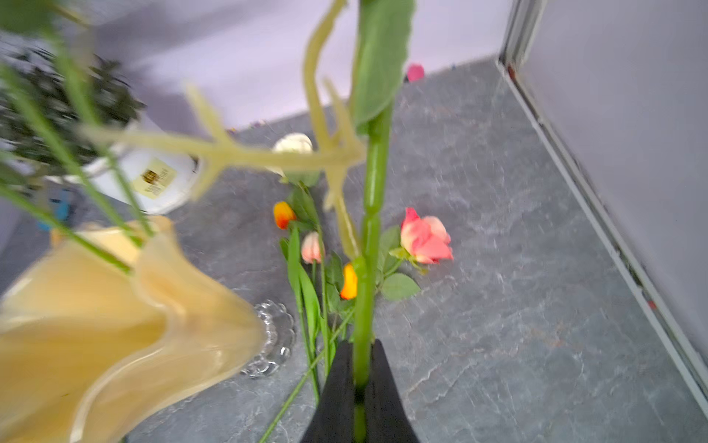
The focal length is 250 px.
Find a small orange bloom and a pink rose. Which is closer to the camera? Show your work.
Small orange bloom: at (284, 214), depth ≈ 39.0 cm
Pink rose: at (424, 234), depth ≈ 30.8 cm
Comparison: 30.8 < 39.0
Answer: pink rose
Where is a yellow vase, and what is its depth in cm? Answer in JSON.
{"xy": [114, 343], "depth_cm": 20.7}
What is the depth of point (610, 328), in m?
0.27
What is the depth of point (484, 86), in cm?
45.2
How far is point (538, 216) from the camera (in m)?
0.34
